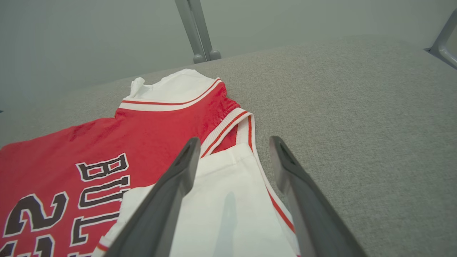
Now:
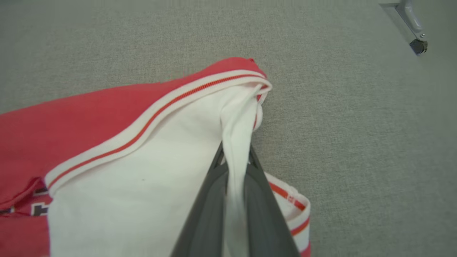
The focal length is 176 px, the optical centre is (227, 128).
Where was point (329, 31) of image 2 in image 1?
[396, 79]
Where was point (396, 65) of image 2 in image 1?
out of view
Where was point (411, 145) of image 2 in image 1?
out of view
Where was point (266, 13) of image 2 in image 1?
[332, 71]
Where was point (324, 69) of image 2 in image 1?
[406, 111]
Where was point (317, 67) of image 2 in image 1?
[399, 110]
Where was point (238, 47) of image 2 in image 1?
[318, 99]
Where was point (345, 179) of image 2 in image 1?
out of view
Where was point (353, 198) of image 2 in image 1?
out of view
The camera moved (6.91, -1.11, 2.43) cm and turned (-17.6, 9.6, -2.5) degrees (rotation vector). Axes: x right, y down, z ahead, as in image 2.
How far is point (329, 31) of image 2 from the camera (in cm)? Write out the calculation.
Match in image 1: (396, 79)
Lens distortion: too large to triangulate
Depth by eye ≈ 20.9 cm
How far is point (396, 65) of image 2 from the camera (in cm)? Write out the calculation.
Match in image 1: out of view, so can't triangulate
Depth by eye ≈ 19.3 cm
